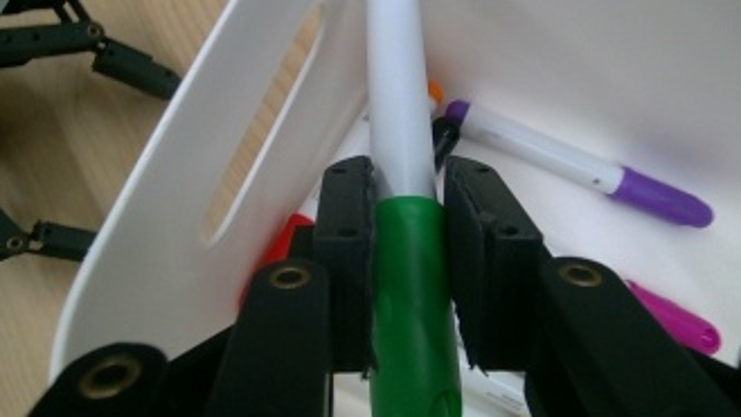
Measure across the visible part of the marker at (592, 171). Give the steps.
Real span ≈ 13.7 cm
Edge pixels: (446, 111), (710, 220)
Apparent span = √((710 - 446)² + (220 - 111)²) = 286 px
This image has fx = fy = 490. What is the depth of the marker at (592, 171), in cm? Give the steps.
Depth = focal length · real span / apparent span = 490 · 13.7 / 286 = 23.5 cm
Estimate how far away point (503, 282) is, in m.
0.075
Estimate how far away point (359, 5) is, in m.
0.181
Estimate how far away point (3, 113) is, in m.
0.255
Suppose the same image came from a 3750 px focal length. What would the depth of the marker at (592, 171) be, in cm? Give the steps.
Depth = focal length · real span / apparent span = 3750 · 13.7 / 286 = 179.6 cm
